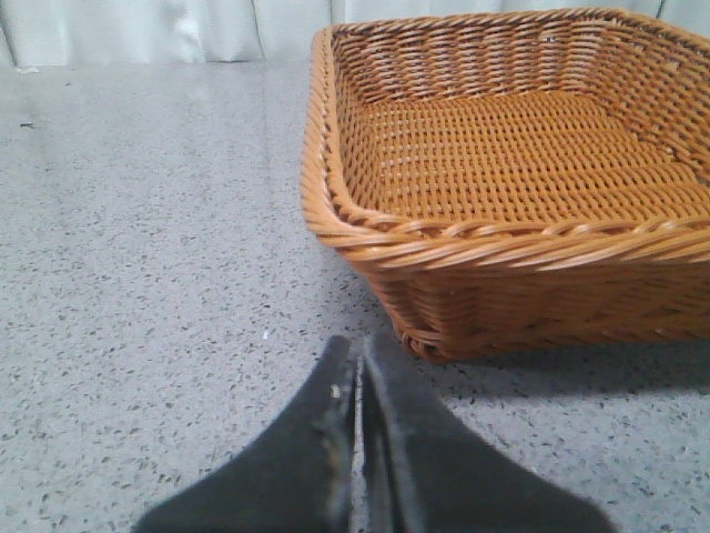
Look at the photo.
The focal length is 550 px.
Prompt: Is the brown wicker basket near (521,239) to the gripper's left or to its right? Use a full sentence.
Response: From the hand's current position, the brown wicker basket near (521,239) is to the right.

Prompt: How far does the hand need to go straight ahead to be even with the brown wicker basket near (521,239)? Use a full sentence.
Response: Looking down the gripper's axis, the fingertips are behind the brown wicker basket near (521,239) by 3.7 centimetres.

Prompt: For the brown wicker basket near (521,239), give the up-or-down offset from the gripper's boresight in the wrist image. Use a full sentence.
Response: In the tool frame, the up-or-down offset from the tool line to the brown wicker basket near (521,239) is 2.3 centimetres up.

